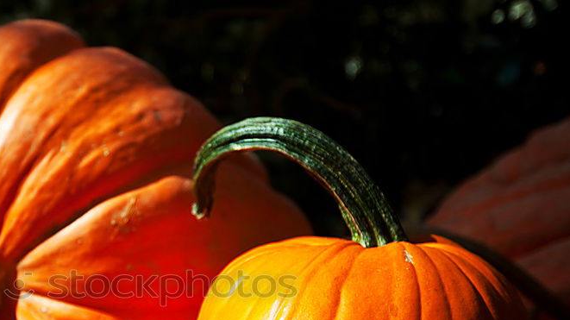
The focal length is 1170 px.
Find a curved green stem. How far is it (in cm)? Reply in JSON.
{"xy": [316, 161], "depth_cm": 72.7}
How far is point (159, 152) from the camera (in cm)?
91.8
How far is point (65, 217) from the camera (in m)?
0.905
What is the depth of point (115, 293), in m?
0.900
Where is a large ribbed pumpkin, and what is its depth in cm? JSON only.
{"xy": [3, 219], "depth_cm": 91.2}
